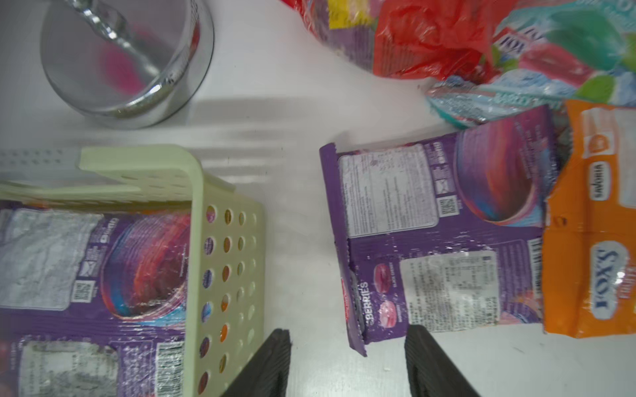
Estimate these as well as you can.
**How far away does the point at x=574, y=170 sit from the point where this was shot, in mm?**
139 mm.

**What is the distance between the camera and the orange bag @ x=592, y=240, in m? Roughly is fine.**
0.13 m.

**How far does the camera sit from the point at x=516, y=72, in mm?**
155 mm.

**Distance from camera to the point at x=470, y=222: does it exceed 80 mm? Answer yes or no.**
Yes.

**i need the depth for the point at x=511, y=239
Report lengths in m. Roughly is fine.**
0.15 m.

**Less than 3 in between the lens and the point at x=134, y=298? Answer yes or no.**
No.

